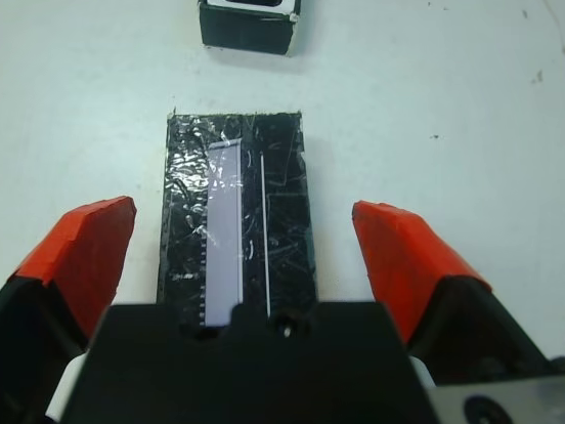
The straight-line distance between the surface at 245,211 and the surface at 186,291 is 1.6 inches.
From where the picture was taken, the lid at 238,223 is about 5.1 inches away.
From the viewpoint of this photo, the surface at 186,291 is 4.6 inches away.
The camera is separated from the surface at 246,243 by 5.0 inches.
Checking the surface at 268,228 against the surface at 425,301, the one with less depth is the surface at 425,301.
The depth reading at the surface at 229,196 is 5.3 inches.
